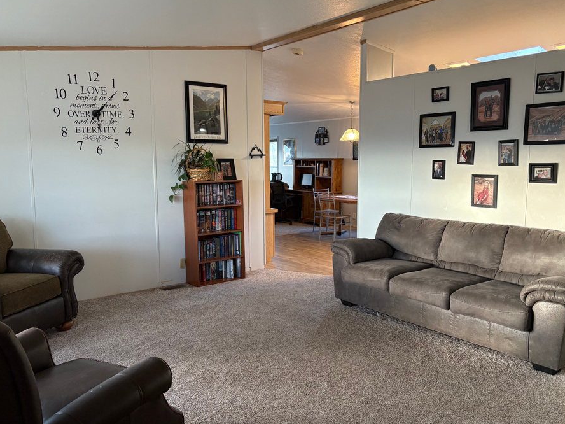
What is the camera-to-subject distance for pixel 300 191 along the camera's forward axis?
1112 cm

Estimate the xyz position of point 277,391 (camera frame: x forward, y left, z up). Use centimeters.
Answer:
(272, 3, -108)

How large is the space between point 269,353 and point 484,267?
1.95 metres

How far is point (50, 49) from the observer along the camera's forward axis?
4.35 m

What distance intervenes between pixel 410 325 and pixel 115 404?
2.77 meters

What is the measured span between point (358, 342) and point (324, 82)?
4.62m

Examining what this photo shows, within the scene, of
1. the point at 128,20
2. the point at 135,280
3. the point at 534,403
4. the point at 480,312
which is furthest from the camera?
the point at 135,280

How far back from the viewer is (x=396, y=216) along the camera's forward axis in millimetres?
4668

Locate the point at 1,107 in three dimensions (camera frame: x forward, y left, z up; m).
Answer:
(4.19, 2.56, 0.95)

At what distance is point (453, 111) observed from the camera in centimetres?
431

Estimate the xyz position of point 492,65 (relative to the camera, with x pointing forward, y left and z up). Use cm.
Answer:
(397, -186, 130)

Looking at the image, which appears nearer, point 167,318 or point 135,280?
point 167,318

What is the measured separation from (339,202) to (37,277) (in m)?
6.45

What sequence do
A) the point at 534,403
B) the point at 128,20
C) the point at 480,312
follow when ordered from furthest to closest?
the point at 128,20 > the point at 480,312 > the point at 534,403

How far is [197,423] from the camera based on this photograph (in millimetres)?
2403

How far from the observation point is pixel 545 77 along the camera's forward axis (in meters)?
3.61

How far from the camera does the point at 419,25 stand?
440 centimetres

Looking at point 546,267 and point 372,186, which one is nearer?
point 546,267

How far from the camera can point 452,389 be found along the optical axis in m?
2.70

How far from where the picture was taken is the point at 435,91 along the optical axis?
4.43 metres

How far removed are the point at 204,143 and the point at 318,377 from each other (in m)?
3.23

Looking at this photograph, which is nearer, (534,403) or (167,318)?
(534,403)

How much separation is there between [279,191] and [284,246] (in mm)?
3171
